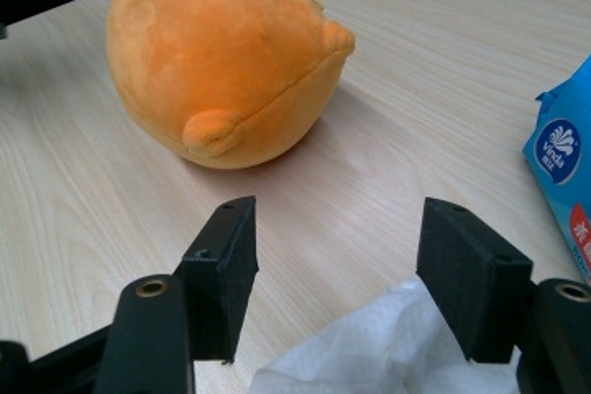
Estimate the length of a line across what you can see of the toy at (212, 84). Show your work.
Actual size ~ 11.9 cm
Endpoints: (115, 84), (335, 84)
Size in the image = 335 - 115 = 220 px
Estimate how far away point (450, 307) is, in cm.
8.6
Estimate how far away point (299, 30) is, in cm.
17.6
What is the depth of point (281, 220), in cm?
20.5
